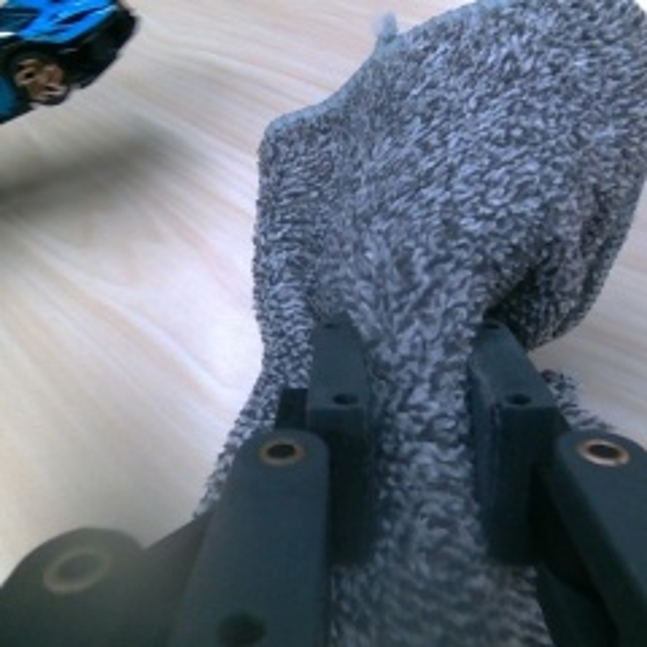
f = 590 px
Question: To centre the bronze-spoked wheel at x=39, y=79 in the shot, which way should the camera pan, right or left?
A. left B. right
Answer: A. left

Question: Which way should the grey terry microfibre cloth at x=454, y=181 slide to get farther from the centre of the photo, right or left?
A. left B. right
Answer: B. right

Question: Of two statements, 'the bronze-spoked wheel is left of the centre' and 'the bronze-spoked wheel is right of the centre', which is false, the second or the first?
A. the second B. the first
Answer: A. the second

